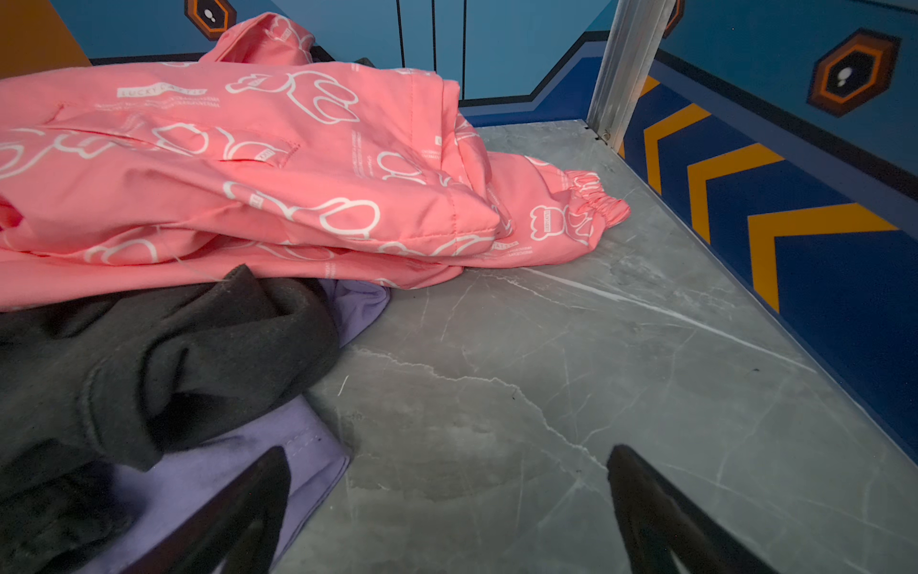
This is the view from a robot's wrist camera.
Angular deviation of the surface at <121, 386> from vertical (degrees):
33
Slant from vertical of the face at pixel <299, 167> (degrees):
78
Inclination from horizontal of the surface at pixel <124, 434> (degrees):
78
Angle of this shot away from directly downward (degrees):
41
